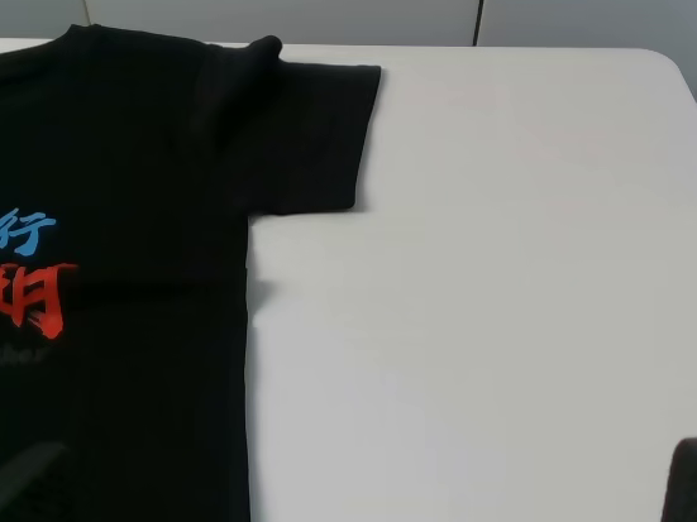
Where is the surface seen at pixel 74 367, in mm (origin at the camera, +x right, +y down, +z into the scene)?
(-155, 60, 436)

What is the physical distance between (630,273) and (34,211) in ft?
1.30

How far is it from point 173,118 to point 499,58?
0.29 m

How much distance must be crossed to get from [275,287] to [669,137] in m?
0.34

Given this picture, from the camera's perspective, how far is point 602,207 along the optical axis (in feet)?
1.79

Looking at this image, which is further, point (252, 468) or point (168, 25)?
point (168, 25)

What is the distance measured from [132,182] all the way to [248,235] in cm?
10.0

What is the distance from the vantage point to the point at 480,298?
484 mm

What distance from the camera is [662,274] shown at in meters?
0.51

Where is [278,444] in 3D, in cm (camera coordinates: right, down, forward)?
(-3.7, 9.8, 40.9)

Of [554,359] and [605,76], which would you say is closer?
[554,359]

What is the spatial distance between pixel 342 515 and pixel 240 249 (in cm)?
19.1

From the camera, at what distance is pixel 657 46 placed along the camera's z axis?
0.77m

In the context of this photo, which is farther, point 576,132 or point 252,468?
point 576,132

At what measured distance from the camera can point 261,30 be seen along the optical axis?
76.0 centimetres

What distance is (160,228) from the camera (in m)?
0.51

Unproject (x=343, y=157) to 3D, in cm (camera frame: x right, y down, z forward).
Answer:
(-0.4, -7.7, 57.2)

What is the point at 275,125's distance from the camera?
0.59 m

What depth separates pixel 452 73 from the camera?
654mm

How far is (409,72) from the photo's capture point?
0.65m

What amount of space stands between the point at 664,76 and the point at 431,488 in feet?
1.47
